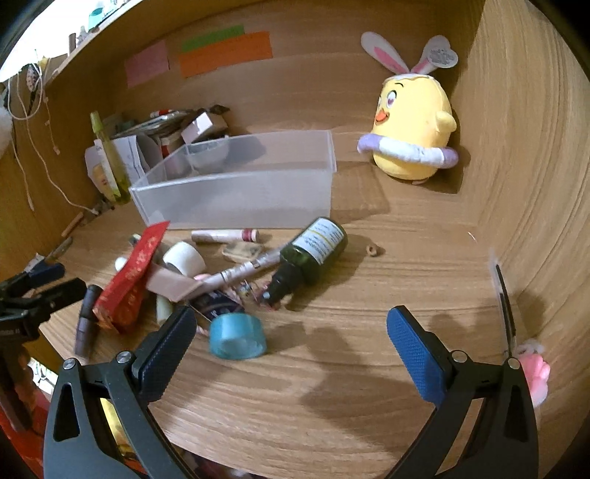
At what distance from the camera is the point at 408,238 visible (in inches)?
9.19

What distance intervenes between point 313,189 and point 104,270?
0.30 m

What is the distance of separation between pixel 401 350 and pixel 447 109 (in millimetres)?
314

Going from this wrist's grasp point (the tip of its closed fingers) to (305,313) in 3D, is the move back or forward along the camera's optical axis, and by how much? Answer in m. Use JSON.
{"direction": "forward", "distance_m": 0.052}

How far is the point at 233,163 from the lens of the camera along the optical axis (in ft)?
1.23

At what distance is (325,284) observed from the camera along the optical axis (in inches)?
7.90

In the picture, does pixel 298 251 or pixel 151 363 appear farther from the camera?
pixel 298 251

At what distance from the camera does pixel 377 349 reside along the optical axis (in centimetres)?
14.8

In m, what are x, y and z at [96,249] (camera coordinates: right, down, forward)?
(-0.331, 0.008, 0.284)

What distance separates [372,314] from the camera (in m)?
0.17

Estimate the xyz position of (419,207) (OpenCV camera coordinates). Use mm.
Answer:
(177, -51, 275)

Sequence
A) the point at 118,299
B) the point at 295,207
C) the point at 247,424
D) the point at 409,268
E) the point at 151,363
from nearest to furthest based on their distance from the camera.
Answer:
the point at 151,363, the point at 247,424, the point at 118,299, the point at 409,268, the point at 295,207

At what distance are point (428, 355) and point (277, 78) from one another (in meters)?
0.47

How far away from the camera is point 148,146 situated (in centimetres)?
34.5

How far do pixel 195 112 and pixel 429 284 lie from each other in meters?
0.47

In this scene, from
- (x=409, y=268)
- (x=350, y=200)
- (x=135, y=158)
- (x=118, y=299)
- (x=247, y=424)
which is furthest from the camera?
(x=135, y=158)

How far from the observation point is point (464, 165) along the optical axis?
0.26m

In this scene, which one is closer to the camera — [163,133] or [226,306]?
[226,306]

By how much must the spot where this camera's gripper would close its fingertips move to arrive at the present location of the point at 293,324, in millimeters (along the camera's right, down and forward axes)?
(1, 27, 45)

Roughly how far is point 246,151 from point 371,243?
255 mm

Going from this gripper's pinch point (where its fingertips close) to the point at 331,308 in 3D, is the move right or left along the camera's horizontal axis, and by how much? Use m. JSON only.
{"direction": "right", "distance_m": 0.032}

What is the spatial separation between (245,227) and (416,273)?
0.20 m

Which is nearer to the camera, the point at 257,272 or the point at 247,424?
the point at 247,424

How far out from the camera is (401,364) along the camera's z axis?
0.442 ft

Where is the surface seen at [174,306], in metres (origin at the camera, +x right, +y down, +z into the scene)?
(-0.108, 0.058, 0.188)

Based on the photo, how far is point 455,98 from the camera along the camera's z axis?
0.779 feet

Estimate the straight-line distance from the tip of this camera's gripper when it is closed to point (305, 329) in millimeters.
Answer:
51
